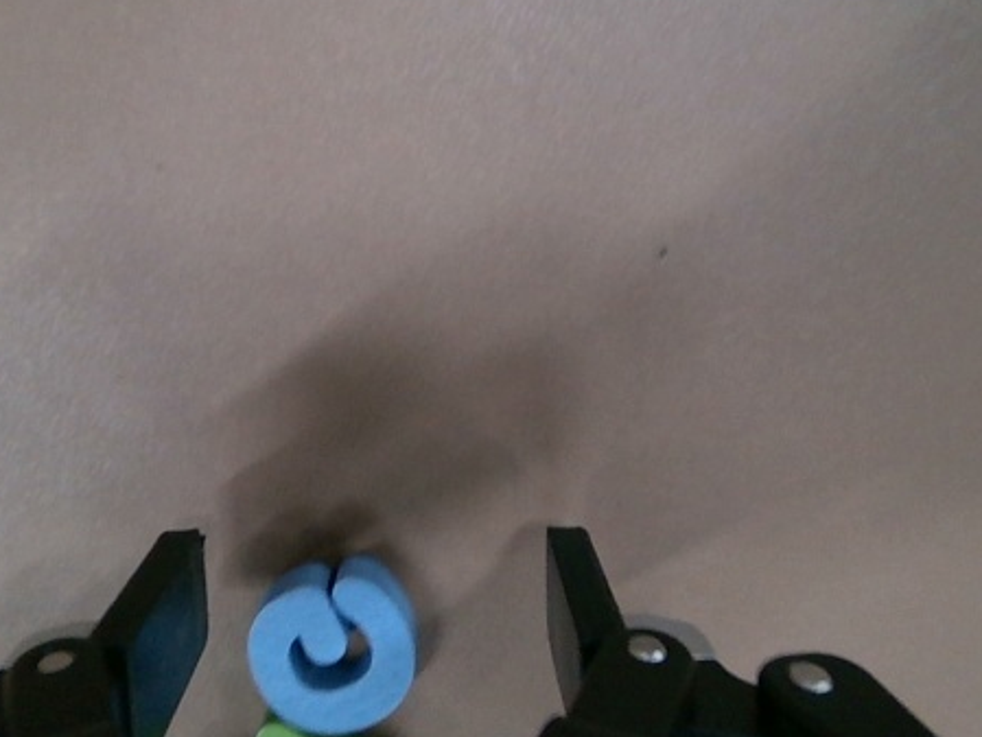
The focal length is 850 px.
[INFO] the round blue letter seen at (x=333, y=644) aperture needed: 0.032 m.
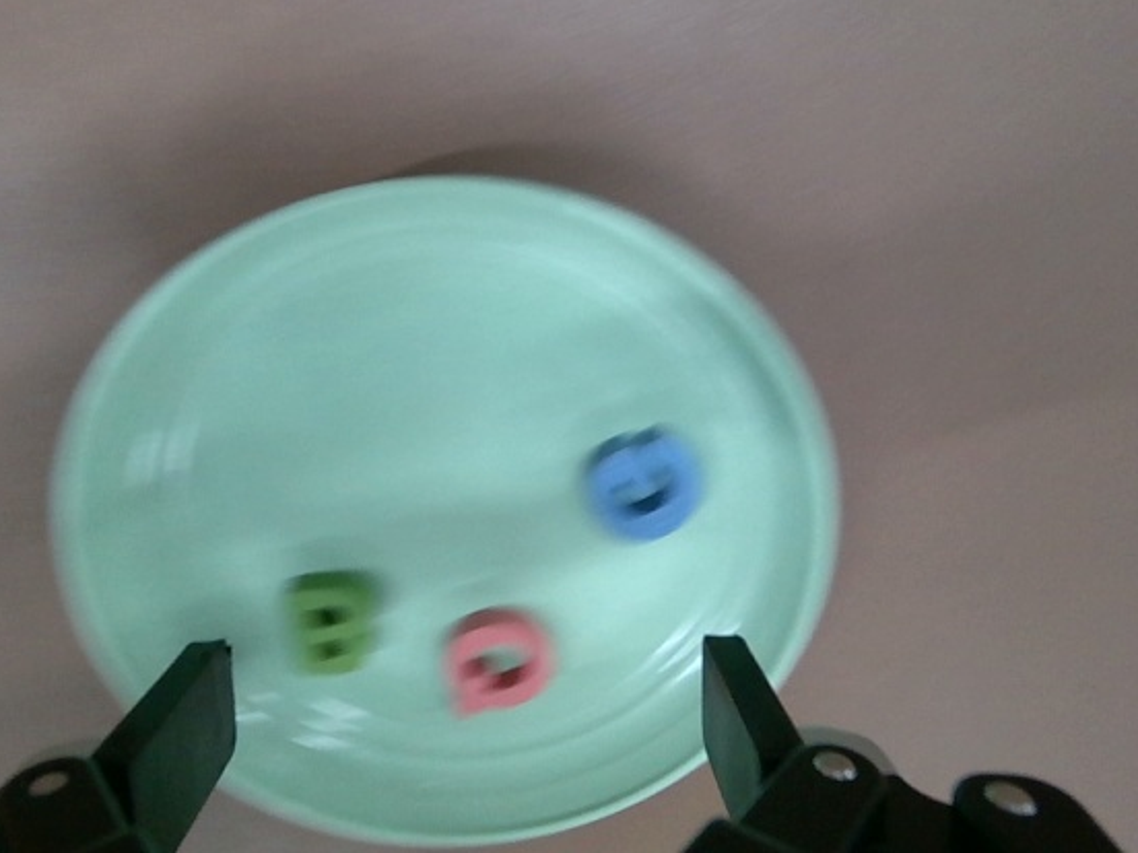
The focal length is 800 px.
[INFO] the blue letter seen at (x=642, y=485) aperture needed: 0.031 m.
